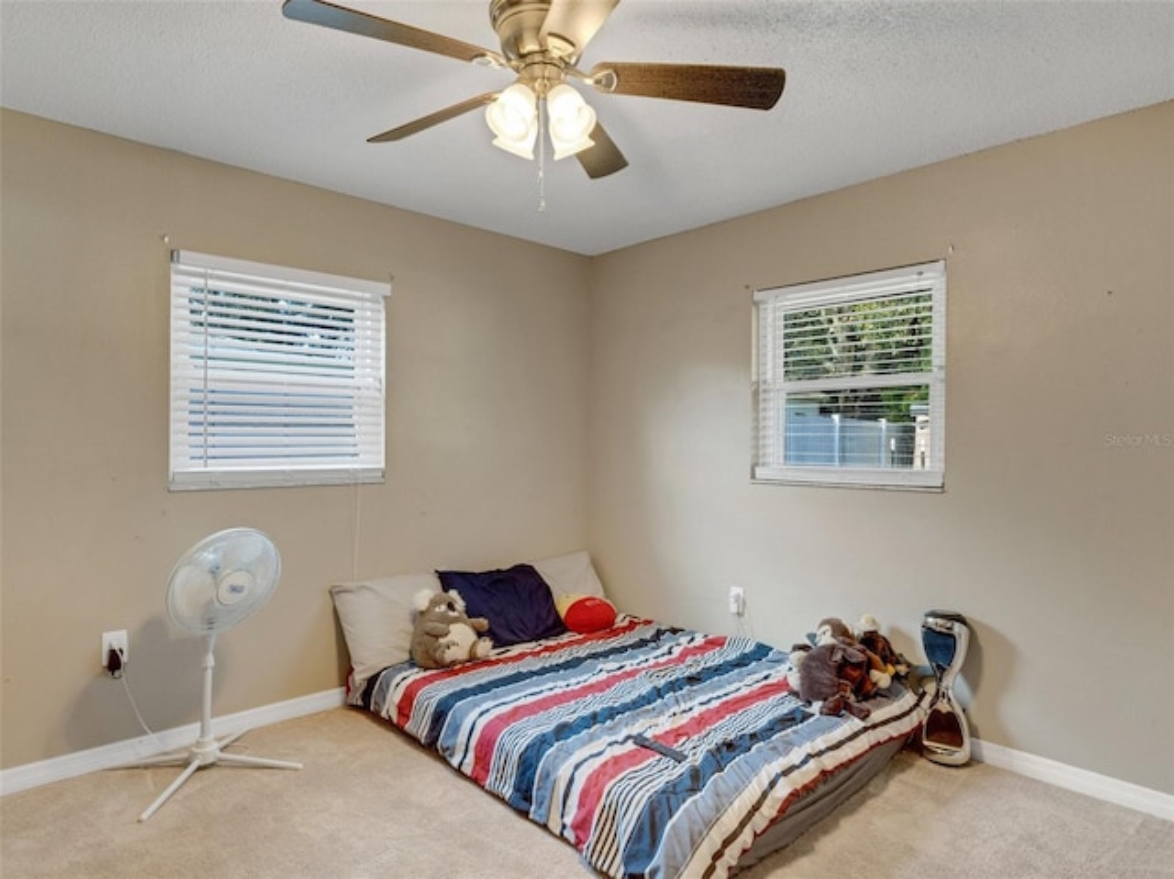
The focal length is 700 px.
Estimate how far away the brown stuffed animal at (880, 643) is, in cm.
282.8
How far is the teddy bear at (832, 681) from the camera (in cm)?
267.6
